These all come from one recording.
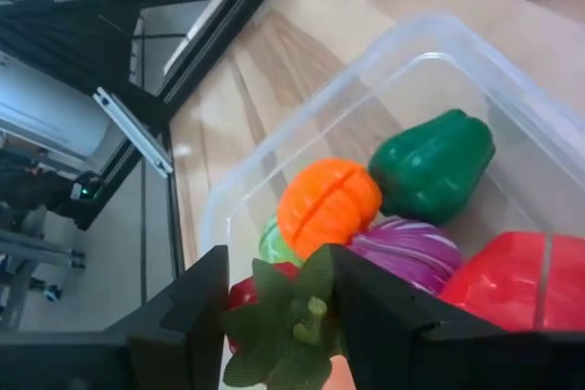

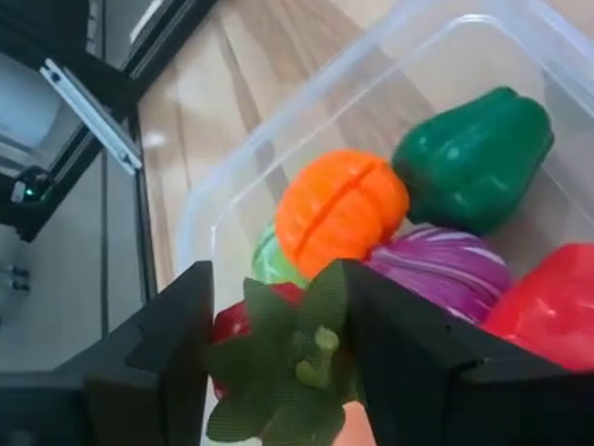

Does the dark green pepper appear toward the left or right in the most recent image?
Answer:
Right
